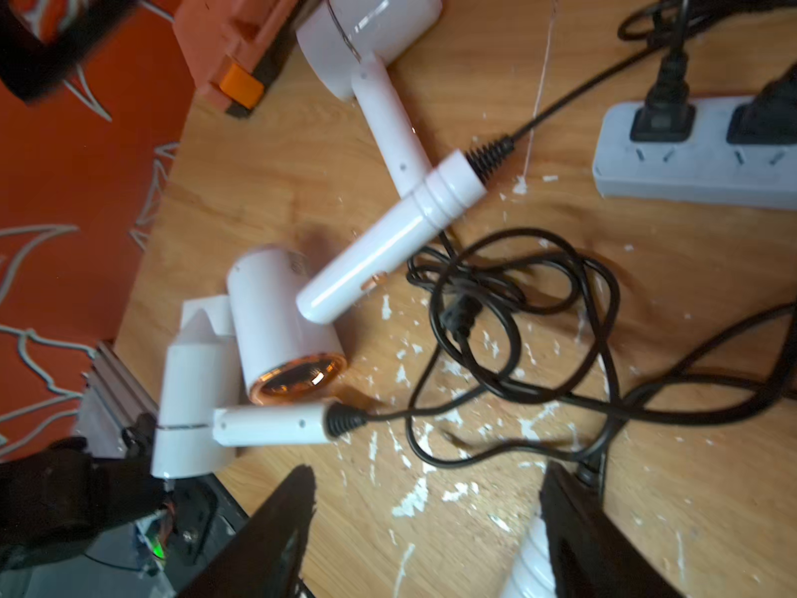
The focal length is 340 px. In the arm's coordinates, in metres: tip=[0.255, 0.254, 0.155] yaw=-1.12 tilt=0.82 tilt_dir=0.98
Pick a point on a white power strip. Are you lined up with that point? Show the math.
White power strip: at (706, 171)
Going straight down, the gripper lands at: (536, 421)
Offset right in the image: about 0.099 m
Offset up in the image: about 0.123 m
Image right, in the arm's axes = (cos(yaw), sin(yaw)) = (cos(-1.12), sin(-1.12)) = (0.436, -0.900)
Image up, in the arm's axes = (-sin(yaw), cos(yaw)) = (0.900, 0.436)
Move = offset right * image right + offset up * image up = 0.099 * (0.436, -0.900) + 0.123 * (0.900, 0.436) = (0.154, -0.035) m
Target = tip + move = (0.255, 0.254) + (0.154, -0.035) = (0.409, 0.219) m
Distance to move = sqrt(0.154^2 + (-0.035)^2) = 0.158 m
Lined up (within 0.02 m)? 0.158 >= 0.02, so no
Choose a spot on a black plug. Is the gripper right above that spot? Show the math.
Black plug: at (663, 123)
Going straight down, the gripper lands at: (536, 421)
Offset right in the image: about 0.082 m
Offset up in the image: about 0.147 m
Image right, in the arm's axes = (cos(yaw), sin(yaw)) = (cos(-1.12), sin(-1.12)) = (0.436, -0.900)
Image up, in the arm's axes = (-sin(yaw), cos(yaw)) = (0.900, 0.436)
Move = offset right * image right + offset up * image up = 0.082 * (0.436, -0.900) + 0.147 * (0.900, 0.436) = (0.168, -0.010) m
Target = tip + move = (0.255, 0.254) + (0.168, -0.010) = (0.423, 0.244) m
Distance to move = sqrt(0.168^2 + (-0.010)^2) = 0.168 m
Lined up (within 0.02 m)? 0.168 >= 0.02, so no
